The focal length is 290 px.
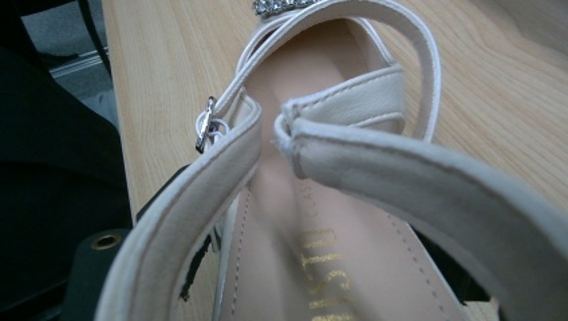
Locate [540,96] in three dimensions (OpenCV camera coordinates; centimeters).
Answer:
(13.8, -3.4, 15.5)

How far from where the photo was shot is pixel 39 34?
4.161 ft

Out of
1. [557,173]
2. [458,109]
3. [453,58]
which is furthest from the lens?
[453,58]

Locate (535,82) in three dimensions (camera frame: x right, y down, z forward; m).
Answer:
(0.140, -0.043, 0.161)

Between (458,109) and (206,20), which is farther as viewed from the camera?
(206,20)

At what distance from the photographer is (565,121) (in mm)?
146

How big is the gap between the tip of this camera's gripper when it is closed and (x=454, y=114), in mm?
97

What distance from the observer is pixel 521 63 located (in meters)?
0.169

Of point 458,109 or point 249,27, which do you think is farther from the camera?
point 249,27

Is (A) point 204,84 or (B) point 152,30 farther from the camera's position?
(B) point 152,30

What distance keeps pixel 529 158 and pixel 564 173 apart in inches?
0.55

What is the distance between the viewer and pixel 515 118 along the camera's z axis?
5.88 inches

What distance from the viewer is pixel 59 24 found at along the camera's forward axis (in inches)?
51.18

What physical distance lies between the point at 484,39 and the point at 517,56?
2.2 cm

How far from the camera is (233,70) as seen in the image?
185 millimetres

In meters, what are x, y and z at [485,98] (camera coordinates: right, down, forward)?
(0.110, -0.034, 0.158)

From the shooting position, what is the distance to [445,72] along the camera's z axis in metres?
0.170

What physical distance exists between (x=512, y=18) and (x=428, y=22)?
5.4cm

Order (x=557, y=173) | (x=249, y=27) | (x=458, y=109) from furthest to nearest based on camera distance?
(x=249, y=27) > (x=458, y=109) > (x=557, y=173)

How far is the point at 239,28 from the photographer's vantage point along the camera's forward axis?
0.208 meters

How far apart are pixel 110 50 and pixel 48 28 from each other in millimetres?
1510

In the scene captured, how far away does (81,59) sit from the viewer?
1.159 metres

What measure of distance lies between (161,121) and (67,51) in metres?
1.377

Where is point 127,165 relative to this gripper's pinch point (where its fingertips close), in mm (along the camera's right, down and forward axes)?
(-91, -4, 41)

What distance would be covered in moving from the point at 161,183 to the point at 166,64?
3.60 inches

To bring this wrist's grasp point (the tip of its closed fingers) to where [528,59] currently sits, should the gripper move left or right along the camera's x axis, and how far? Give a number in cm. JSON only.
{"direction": "right", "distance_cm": 13.5}
